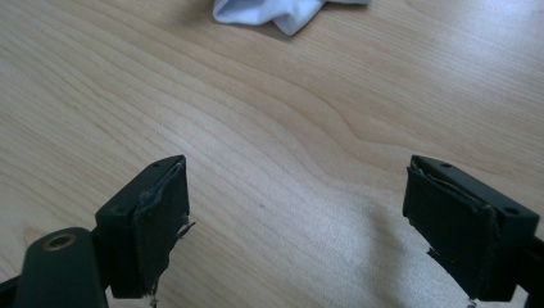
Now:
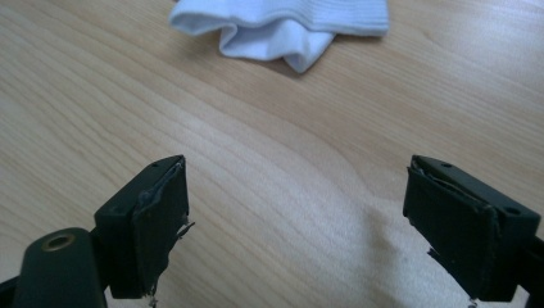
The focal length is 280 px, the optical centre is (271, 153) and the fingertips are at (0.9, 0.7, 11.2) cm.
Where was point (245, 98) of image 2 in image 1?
[237, 58]
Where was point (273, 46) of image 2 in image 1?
[264, 11]
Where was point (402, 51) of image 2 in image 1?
[386, 18]
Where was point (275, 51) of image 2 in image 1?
[266, 15]
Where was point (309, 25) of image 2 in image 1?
out of view
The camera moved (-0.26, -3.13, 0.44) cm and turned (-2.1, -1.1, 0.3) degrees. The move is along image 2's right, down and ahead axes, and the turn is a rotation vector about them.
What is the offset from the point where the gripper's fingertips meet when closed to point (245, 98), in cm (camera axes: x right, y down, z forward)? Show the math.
In image 1: (237, 58)
Lens distortion: small
Corrected for the turn = (237, 58) rotated by (2.1, 1.1, -0.3) degrees = (242, 47)
Parallax in y = 47 - 98 = -51 px
Pixels from centre = 47 - 153 = -106 px
Depth = (focal length · move down - pixels from centre · move ahead) / parallax = (280 · (-3.13) - (-106) · 0.44) / (-51) = (-876.4 - (-46.64)) / (-51) = -829.76 / (-51) = 16.3 cm
Right of the camera = (x - centre x) · depth / focal length = (245 - 271) · 16.3 / 280 = -1.5 cm
Down from the camera = (y - centre y) · depth / focal length = (98 - 153) · 16.3 / 280 = -3.2 cm
From the fingertips = (right, down, depth) - fingertips = (-1.5, -3.2, 16.3) - (0.9, 0.7, 11.2) = (-2.4, -3.9, 5.1) cm
If I closed now, would that point be between the fingertips? no
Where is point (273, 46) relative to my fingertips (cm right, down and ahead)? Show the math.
In image 1: (264, 11)
Lens distortion: small
Corrected for the turn = (264, 11) rotated by (2.1, 1.1, -0.3) degrees = (269, -2)
Parallax in y = -2 - 46 = -48 px
Pixels from centre = -2 - 153 = -155 px
Depth = (focal length · move down - pixels from centre · move ahead) / parallax = (280 · (-3.13) - (-155) · 0.44) / (-48) = (-876.4 - (-68.2)) / (-48) = -808.2 / (-48) = 16.8 cm
Right of the camera = (x - centre x) · depth / focal length = (273 - 271) · 16.8 / 280 = 0.1 cm
Down from the camera = (y - centre y) · depth / focal length = (46 - 153) · 16.8 / 280 = -6.4 cm
From the fingertips = (right, down, depth) - fingertips = (0.1, -6.4, 16.8) - (0.9, 0.7, 11.2) = (-0.8, -7.1, 5.6) cm
If I closed now, would that point be between the fingertips? no
